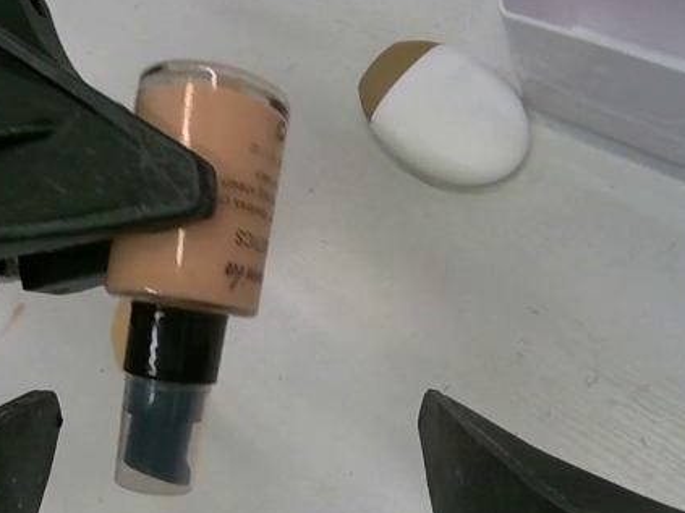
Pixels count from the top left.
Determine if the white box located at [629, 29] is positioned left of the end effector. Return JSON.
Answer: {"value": false}
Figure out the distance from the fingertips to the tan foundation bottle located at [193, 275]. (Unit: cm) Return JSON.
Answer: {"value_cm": 3.5}
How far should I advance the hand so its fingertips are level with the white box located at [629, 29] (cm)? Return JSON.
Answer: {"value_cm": 21.6}
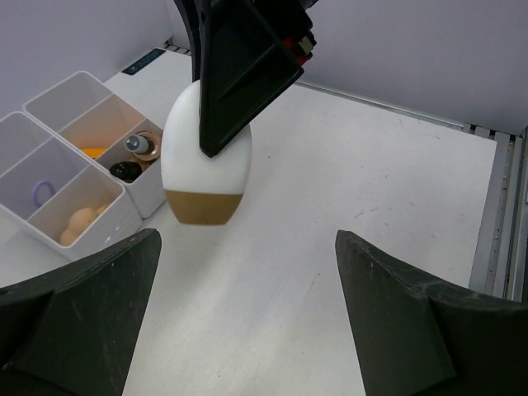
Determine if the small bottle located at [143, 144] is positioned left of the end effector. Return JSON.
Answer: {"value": true}
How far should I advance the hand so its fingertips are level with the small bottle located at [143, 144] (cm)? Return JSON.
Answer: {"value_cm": 19.7}
